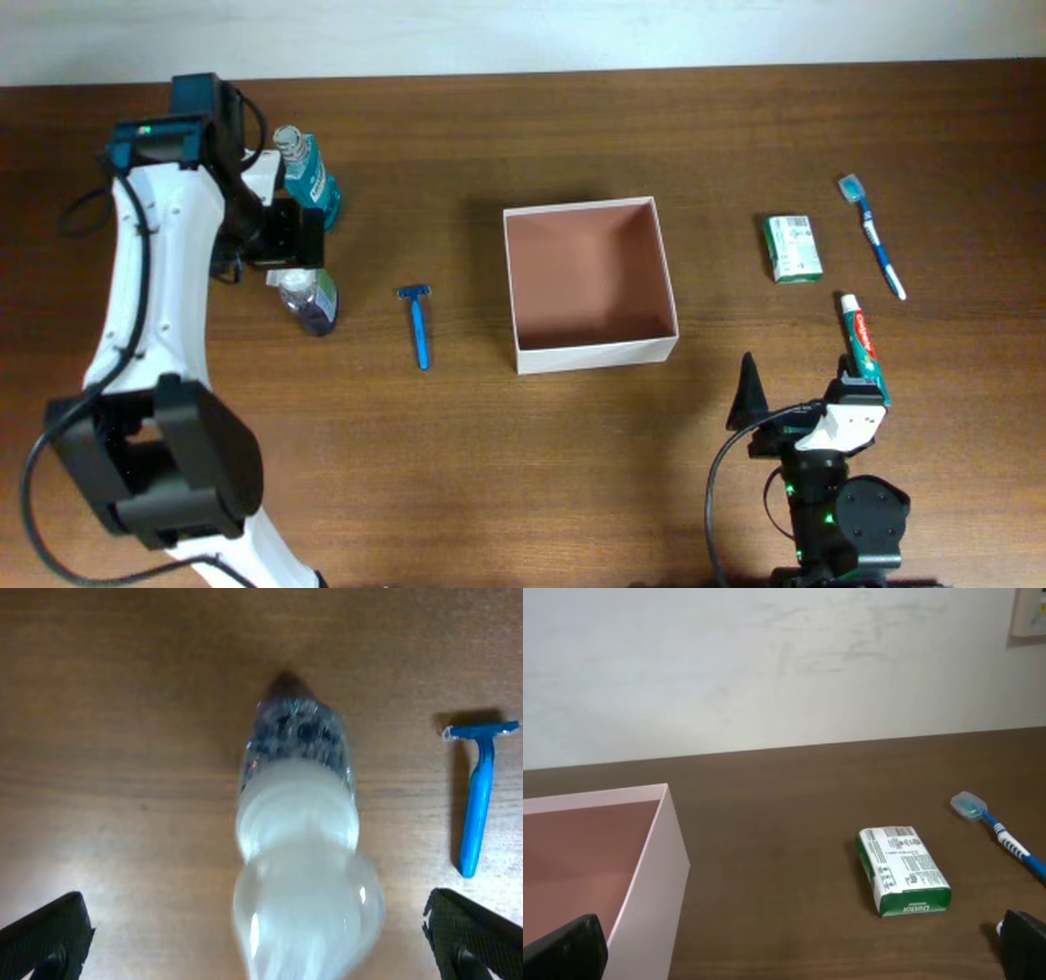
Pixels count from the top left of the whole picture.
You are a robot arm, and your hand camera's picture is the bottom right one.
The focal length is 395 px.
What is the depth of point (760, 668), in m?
0.573
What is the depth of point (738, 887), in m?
0.358
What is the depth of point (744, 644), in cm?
55.6
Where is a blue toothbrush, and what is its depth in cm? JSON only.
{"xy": [1033, 862], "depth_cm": 34.0}
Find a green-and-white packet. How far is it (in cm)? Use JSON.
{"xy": [902, 870], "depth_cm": 31.9}
